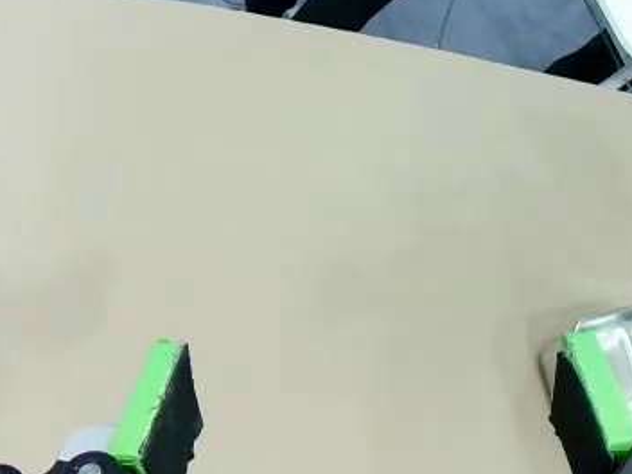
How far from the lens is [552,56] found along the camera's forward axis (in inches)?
102.72

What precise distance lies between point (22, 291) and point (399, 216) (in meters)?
0.332

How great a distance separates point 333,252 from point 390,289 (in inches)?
2.36

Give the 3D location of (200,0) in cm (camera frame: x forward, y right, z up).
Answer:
(168.9, -32.6, 64.1)

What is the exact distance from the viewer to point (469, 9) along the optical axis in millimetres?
2400

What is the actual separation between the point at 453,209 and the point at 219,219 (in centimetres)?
25.0

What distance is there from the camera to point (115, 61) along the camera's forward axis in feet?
1.610

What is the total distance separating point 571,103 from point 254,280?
1.918 ft

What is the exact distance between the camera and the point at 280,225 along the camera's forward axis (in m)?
0.513

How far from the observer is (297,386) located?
0.461 meters

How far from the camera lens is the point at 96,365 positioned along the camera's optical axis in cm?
39.5

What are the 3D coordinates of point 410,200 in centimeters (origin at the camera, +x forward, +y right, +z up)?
(60.0, 8.7, 3.4)

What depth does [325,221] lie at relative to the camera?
1.767 feet

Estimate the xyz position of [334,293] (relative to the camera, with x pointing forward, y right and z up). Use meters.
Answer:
(0.514, 0.015, -0.045)

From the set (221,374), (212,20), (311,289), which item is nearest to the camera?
(221,374)

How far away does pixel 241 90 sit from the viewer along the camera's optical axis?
21.52 inches

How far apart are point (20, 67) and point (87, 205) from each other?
0.399 feet

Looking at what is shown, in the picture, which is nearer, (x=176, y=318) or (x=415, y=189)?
(x=176, y=318)

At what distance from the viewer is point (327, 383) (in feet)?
1.563

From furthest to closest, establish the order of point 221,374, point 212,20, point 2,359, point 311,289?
point 212,20 > point 311,289 > point 221,374 > point 2,359

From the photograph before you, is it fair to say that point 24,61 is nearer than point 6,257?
No

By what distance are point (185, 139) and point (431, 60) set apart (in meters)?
0.339

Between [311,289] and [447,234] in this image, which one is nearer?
[311,289]
